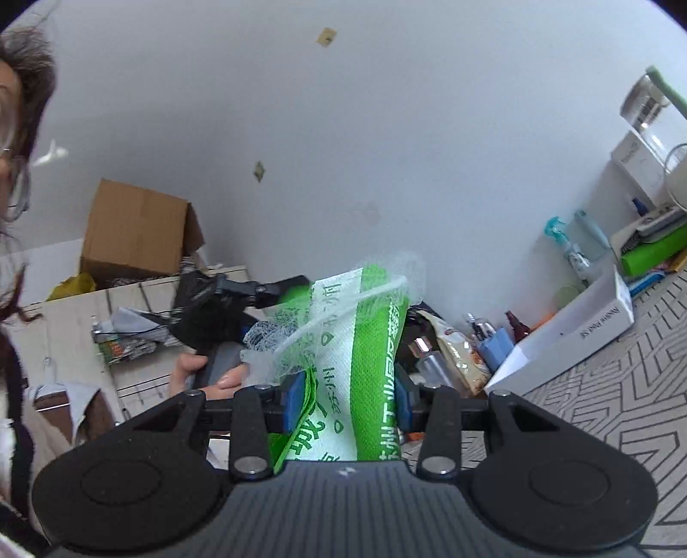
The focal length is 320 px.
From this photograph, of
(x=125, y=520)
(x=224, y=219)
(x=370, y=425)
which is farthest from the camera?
(x=224, y=219)

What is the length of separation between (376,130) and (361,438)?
91.9 centimetres

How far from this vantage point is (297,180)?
45.90 inches

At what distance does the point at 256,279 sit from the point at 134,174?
1.046 metres

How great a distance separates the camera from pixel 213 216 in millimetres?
1812

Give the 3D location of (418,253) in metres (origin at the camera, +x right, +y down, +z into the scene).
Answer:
(0.191, -0.113, 0.833)

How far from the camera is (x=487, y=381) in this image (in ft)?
1.888

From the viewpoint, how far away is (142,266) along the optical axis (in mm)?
1218

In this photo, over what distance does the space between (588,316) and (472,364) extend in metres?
0.246

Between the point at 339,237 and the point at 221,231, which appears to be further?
the point at 221,231

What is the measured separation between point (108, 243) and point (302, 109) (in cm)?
100.5

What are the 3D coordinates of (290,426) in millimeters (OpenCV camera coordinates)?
(-17, 41, 93)

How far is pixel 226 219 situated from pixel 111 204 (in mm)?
666

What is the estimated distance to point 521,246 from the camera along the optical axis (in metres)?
0.622

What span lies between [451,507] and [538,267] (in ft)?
2.256

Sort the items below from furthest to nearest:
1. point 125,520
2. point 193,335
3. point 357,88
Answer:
point 357,88 → point 193,335 → point 125,520

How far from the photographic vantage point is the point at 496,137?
606 millimetres

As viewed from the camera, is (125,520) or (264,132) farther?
(264,132)

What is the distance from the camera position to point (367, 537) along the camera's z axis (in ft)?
0.129

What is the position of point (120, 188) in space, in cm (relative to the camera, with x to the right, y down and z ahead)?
(-108.6, -51.5, 120.3)

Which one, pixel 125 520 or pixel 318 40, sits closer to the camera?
pixel 125 520

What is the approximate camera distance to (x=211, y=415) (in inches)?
3.23

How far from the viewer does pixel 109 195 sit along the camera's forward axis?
1157mm
